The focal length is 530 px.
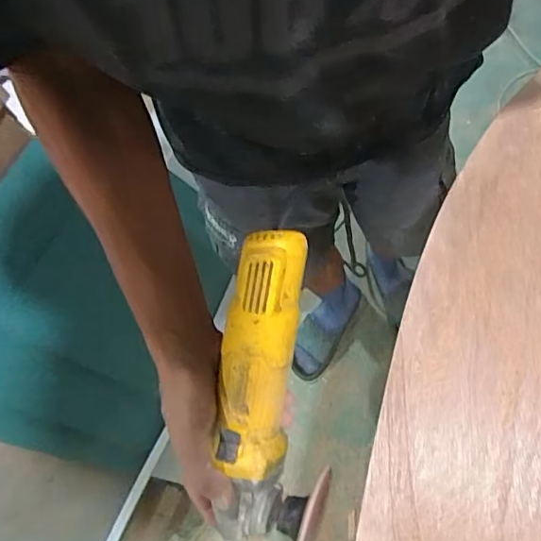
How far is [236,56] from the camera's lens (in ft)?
1.02

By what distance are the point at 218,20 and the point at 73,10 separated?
76 millimetres

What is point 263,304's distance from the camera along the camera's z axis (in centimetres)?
41.5

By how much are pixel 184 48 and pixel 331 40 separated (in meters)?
0.09

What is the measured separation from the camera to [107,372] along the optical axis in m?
1.13

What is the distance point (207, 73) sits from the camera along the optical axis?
32.8 cm

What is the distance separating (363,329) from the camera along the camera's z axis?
1321mm

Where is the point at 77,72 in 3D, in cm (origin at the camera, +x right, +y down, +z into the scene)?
(-13.2, -14.1, 40.2)

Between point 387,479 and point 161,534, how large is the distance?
0.96m

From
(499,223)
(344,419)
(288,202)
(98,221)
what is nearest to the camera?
(98,221)

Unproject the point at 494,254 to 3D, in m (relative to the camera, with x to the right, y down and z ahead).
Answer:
(0.226, -0.016, 0.501)

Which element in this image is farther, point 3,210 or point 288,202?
point 3,210

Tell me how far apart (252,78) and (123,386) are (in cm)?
93.5

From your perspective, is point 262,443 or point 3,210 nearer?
point 262,443

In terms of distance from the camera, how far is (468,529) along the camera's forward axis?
41.7cm

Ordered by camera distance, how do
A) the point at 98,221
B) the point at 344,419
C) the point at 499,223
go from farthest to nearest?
the point at 344,419
the point at 499,223
the point at 98,221

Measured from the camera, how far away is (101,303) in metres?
1.16

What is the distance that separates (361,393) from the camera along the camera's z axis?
128.1cm

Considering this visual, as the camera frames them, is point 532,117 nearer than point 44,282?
Yes

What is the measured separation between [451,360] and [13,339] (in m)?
0.82

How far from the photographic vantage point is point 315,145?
41.8 centimetres

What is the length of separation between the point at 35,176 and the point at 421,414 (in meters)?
0.90

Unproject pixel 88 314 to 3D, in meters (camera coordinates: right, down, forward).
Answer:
(-0.351, 0.088, 1.135)
